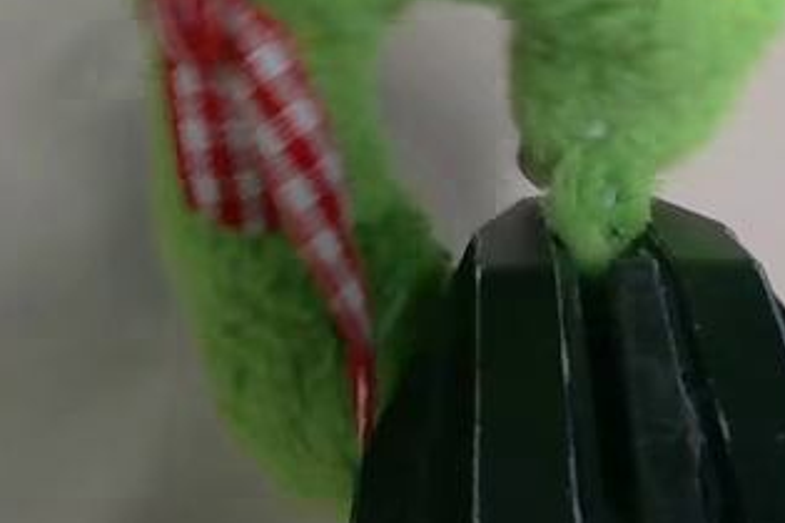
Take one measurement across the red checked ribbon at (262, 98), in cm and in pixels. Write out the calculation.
Physical span ≈ 1.3 cm
Opposite edges: (173, 128), (311, 83)
Apparent span = √((311 - 173)² + (128 - 83)²) = 145 px
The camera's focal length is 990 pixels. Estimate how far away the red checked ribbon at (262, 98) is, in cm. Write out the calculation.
Depth = focal length · physical span / apparent span = 990 · 1.3 / 145 = 8.9 cm
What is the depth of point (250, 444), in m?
0.09
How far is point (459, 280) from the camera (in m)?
0.08
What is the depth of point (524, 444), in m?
0.06
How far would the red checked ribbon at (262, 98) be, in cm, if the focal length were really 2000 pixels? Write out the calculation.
Depth = focal length · physical span / apparent span = 2000 · 1.3 / 145 = 17.9 cm
